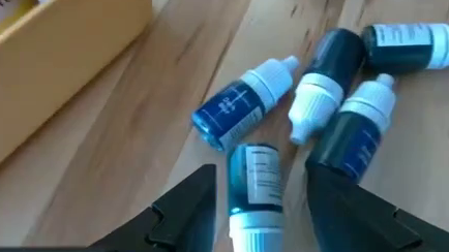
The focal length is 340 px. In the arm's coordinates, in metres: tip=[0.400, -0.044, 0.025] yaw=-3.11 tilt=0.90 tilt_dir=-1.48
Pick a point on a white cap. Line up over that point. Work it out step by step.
White cap: pixel (371, 101)
Spot straight below the gripper: (268, 182)
Error right in the picture: about 0.038 m
Error up in the picture: about 0.028 m
Picture right, in the arm's axes = (cos(yaw), sin(yaw)) = (cos(-3.11), sin(-3.11)) = (-1.000, -0.032)
Picture up, in the arm's axes = (-sin(yaw), cos(yaw)) = (0.032, -1.000)
Move = error right * picture right + error up * picture up = 0.038 * (-1.000, -0.032) + 0.028 * (0.032, -1.000) = (-0.037, -0.029) m
Target = tip + move = (0.400, -0.044) + (-0.037, -0.029) = (0.363, -0.073) m
Distance to move = sqrt((-0.037)^2 + (-0.029)^2) = 0.047 m
Lined up already (within 0.02 m)? 0.047 >= 0.02, so no
